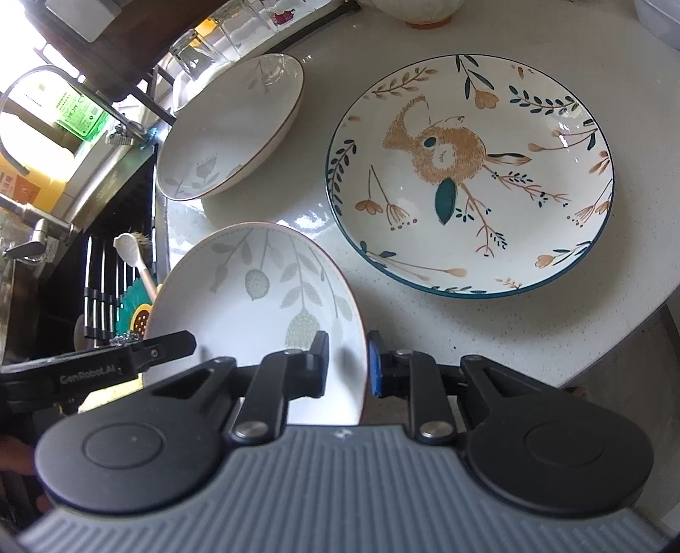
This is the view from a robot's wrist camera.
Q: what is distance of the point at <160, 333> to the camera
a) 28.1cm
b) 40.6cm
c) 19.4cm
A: c) 19.4cm
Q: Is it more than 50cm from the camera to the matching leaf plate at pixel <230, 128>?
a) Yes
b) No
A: b) No
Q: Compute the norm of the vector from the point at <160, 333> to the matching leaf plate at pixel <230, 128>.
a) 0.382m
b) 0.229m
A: b) 0.229m
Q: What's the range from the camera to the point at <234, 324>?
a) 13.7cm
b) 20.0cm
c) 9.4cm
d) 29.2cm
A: b) 20.0cm
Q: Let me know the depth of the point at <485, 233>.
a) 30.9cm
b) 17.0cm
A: b) 17.0cm
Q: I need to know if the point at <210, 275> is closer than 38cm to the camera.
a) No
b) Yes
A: b) Yes
